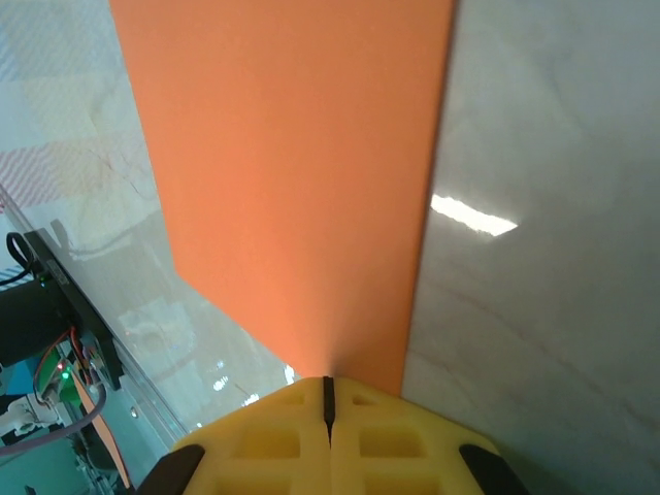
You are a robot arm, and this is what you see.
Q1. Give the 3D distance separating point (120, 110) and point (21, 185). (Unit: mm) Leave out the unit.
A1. 326

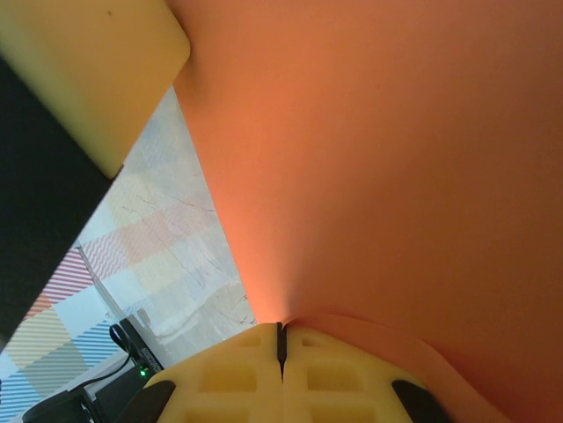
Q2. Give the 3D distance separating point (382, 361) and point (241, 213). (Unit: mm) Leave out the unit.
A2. 49

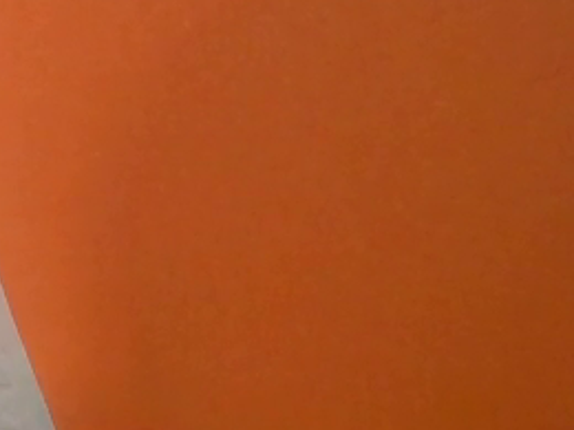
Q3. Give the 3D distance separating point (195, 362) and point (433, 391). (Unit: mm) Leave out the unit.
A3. 25

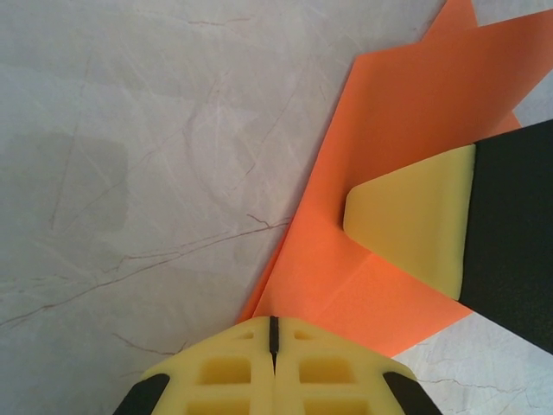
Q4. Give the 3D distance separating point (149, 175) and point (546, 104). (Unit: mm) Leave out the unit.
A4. 214

